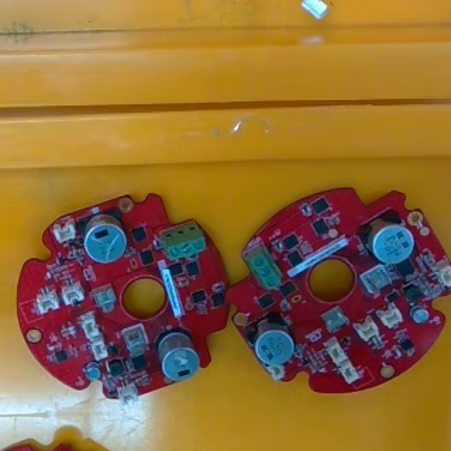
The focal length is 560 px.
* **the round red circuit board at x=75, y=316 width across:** 9.1 centimetres.
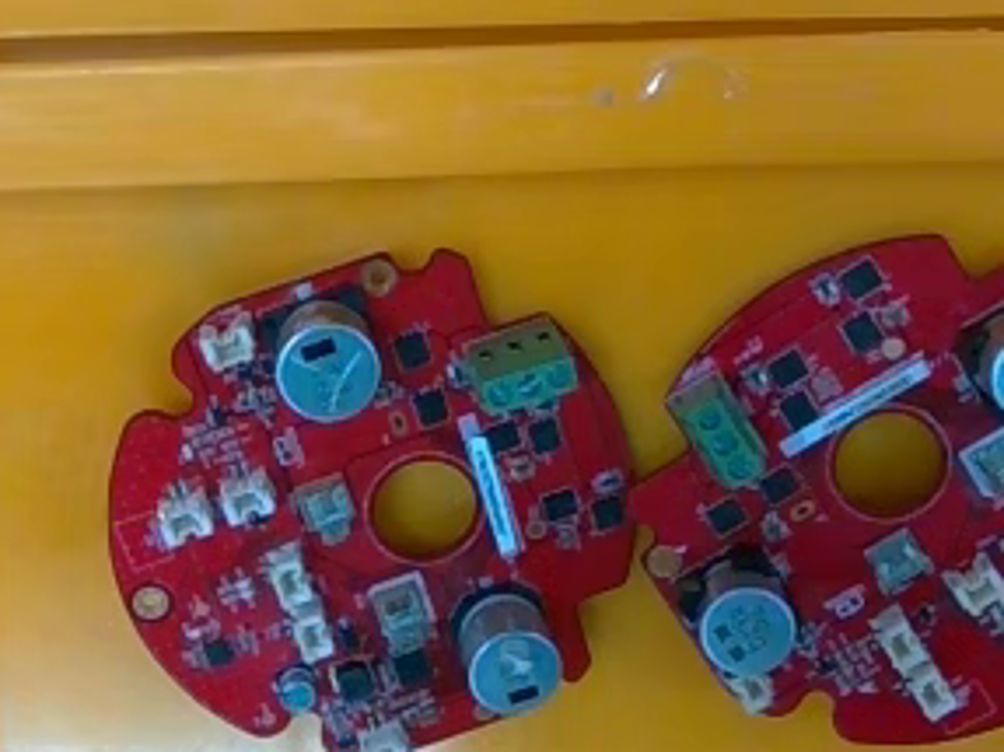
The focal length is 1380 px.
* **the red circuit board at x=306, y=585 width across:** 9.1 centimetres.
